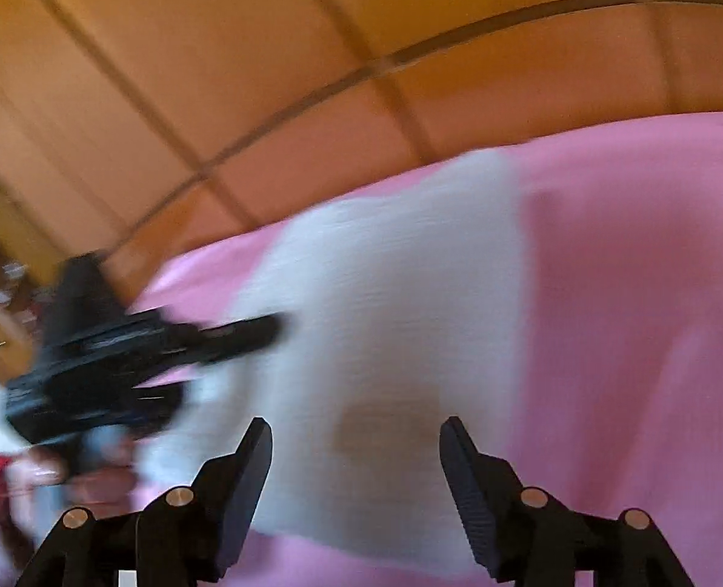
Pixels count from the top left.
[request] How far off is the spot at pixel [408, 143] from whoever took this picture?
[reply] 504 millimeters
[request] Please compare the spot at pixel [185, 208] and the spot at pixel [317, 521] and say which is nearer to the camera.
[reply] the spot at pixel [317, 521]
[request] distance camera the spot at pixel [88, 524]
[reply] 55 millimeters
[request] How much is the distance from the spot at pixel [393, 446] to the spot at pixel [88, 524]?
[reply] 186 millimeters
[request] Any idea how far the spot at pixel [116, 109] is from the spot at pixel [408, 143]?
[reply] 532 millimeters
